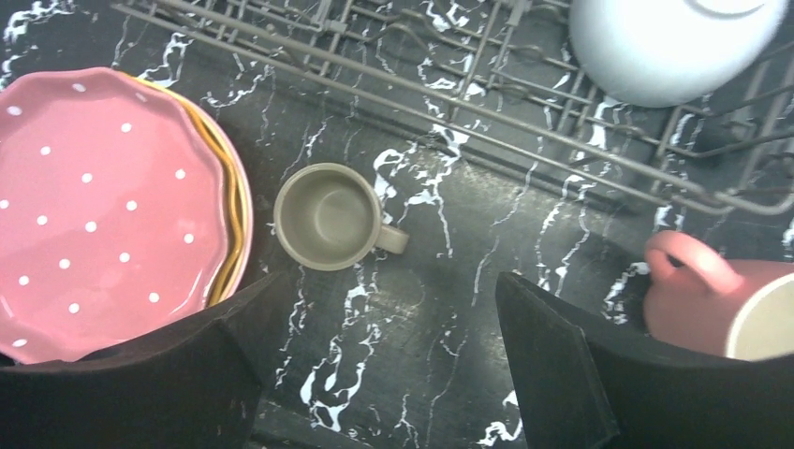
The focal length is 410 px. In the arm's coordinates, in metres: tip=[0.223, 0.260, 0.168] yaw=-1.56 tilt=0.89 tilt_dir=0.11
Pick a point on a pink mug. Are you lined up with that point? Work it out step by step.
Pink mug: at (702, 295)
Going straight down, the gripper lands at: (408, 254)
Error right in the picture ≈ 0.161 m
Error up in the picture ≈ -0.018 m
Picture right, in the arm's axes = (cos(yaw), sin(yaw)) = (cos(-1.56), sin(-1.56)) = (0.011, -1.000)
Picture up, in the arm's axes = (-sin(yaw), cos(yaw)) = (1.000, 0.011)
Move = error right × picture right + error up × picture up = 0.161 × (0.011, -1.000) + (-0.018) × (1.000, 0.011) = (-0.016, -0.161) m
Target = tip + move = (0.223, 0.260) + (-0.016, -0.161) = (0.207, 0.099) m
Distance to move = √((-0.016)² + (-0.161)²) = 0.162 m
Lined up (within 0.02 m)? 0.162 ≥ 0.02, so no
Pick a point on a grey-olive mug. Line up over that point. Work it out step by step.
Grey-olive mug: at (328, 217)
Going straight down, the gripper lands at: (408, 254)
Error right in the picture ≈ -0.057 m
Error up in the picture ≈ 0.027 m
Picture right, in the arm's axes = (cos(yaw), sin(yaw)) = (cos(-1.56), sin(-1.56)) = (0.011, -1.000)
Picture up, in the arm's axes = (-sin(yaw), cos(yaw)) = (1.000, 0.011)
Move = error right × picture right + error up × picture up = -0.057 × (0.011, -1.000) + 0.027 × (1.000, 0.011) = (0.026, 0.057) m
Target = tip + move = (0.223, 0.260) + (0.026, 0.057) = (0.249, 0.317) m
Distance to move = √(0.026² + 0.057²) = 0.063 m
Lined up to begin with (within 0.02 m)? 0.063 ≥ 0.02, so no
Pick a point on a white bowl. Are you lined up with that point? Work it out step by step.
White bowl: at (669, 37)
Going straight down, the gripper lands at: (408, 254)
Error right in the picture ≈ 0.151 m
Error up in the picture ≈ 0.123 m
Picture right, in the arm's axes = (cos(yaw), sin(yaw)) = (cos(-1.56), sin(-1.56)) = (0.011, -1.000)
Picture up, in the arm's axes = (-sin(yaw), cos(yaw)) = (1.000, 0.011)
Move = error right × picture right + error up × picture up = 0.151 × (0.011, -1.000) + 0.123 × (1.000, 0.011) = (0.125, -0.150) m
Target = tip + move = (0.223, 0.260) + (0.125, -0.150) = (0.348, 0.110) m
Distance to move = √(0.125² + (-0.150)²) = 0.195 m
Lined up (within 0.02 m)? 0.195 ≥ 0.02, so no
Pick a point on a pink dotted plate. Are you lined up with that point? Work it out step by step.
Pink dotted plate: at (103, 206)
Going straight down, the gripper lands at: (408, 254)
Error right in the picture ≈ -0.201 m
Error up in the picture ≈ 0.034 m
Picture right, in the arm's axes = (cos(yaw), sin(yaw)) = (cos(-1.56), sin(-1.56)) = (0.011, -1.000)
Picture up, in the arm's axes = (-sin(yaw), cos(yaw)) = (1.000, 0.011)
Move = error right × picture right + error up × picture up = -0.201 × (0.011, -1.000) + 0.034 × (1.000, 0.011) = (0.032, 0.201) m
Target = tip + move = (0.223, 0.260) + (0.032, 0.201) = (0.255, 0.461) m
Distance to move = √(0.032² + 0.201²) = 0.204 m
Lined up (within 0.02 m)? 0.204 ≥ 0.02, so no
